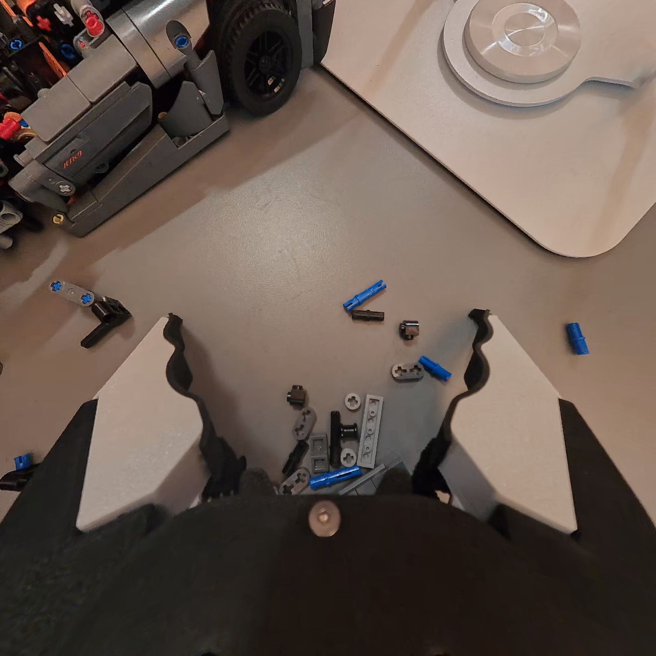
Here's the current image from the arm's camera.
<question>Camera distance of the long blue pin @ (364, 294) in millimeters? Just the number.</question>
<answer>138</answer>
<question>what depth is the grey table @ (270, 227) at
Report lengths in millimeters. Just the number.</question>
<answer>150</answer>
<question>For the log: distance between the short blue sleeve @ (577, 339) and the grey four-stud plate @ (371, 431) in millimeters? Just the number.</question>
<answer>109</answer>
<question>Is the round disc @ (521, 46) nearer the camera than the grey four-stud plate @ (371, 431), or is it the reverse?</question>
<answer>grey four-stud plate</answer>
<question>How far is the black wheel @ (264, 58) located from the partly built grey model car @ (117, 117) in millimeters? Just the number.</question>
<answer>76</answer>
